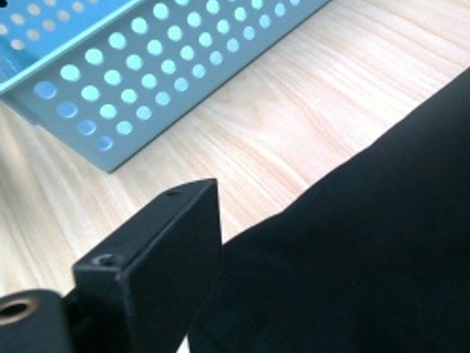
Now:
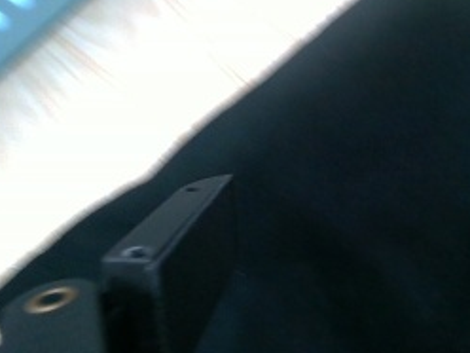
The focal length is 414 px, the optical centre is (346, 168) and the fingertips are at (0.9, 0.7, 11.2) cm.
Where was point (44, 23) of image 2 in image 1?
[193, 106]
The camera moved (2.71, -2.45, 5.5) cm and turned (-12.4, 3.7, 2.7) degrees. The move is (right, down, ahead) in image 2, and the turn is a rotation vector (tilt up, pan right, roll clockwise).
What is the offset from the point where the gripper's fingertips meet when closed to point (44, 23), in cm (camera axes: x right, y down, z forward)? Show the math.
In image 1: (193, 106)
Lens distortion: small
Without the rotation = (193, 106) rotated by (12.4, -3.7, -2.7) degrees = (147, 15)
Shift in x = 147 - 44 = 103 px
Pixels from centre = 147 - 346 = -199 px
Depth = (focal length · move right - pixels from centre · move ahead) / shift = (414 · 2.71 - (-199) · 5.5) / 103 = (1121.94 - (-1094.5)) / 103 = 2216.44 / 103 = 21.5 cm
Right of the camera ≈ -15.9 cm
Down from the camera ≈ -7.6 cm
Offset = (right, down, depth) - fingertips = (-15.9, -7.6, 21.5) - (0.9, 0.7, 11.2) = (-16.8, -8.3, 10.3) cm
Is that point where the fingertips would close? no
